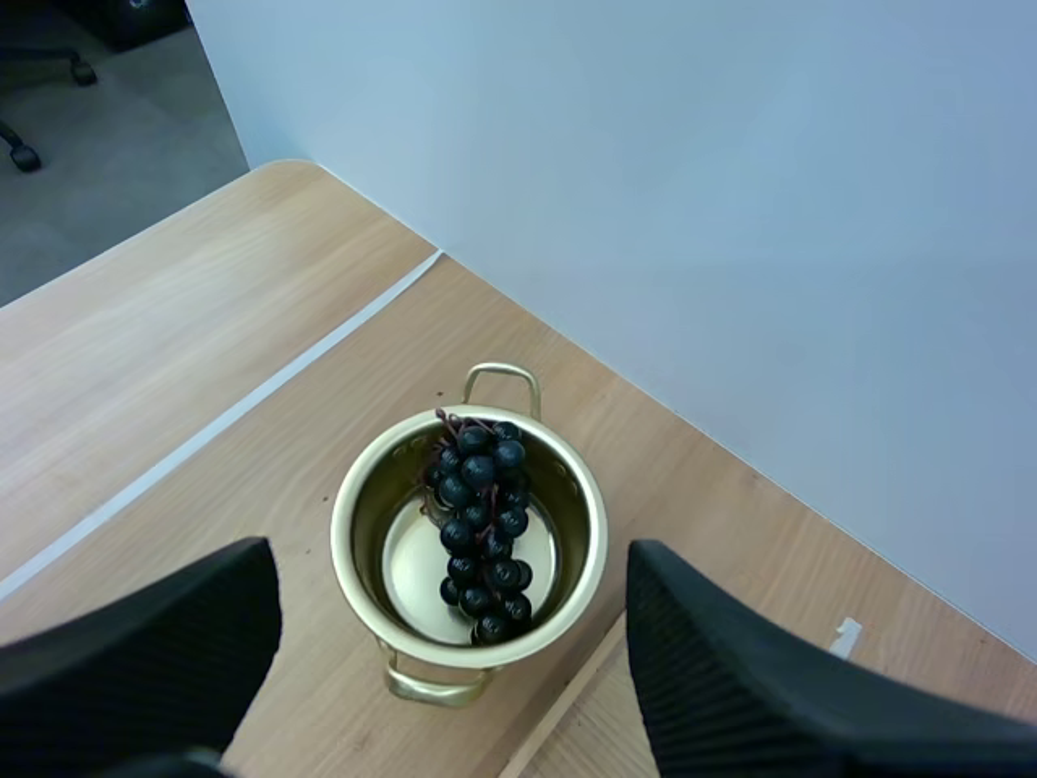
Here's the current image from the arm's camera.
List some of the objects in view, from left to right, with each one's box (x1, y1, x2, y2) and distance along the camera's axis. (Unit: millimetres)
wooden board: [0, 162, 433, 579]; 504 mm
gold metal pot: [331, 363, 608, 707]; 431 mm
black grape bunch: [423, 410, 533, 645]; 388 mm
wooden board: [502, 528, 1037, 778]; 381 mm

